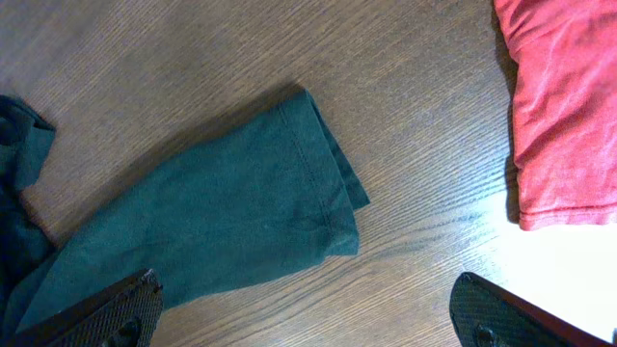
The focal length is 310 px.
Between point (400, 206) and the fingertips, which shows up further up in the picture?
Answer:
Point (400, 206).
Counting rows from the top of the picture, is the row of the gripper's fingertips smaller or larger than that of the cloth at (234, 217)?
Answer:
Larger.
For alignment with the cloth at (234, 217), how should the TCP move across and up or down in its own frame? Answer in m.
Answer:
0.062 m left; 0.075 m down.
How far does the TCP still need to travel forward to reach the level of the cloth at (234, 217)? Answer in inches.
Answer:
About 6.1 in.
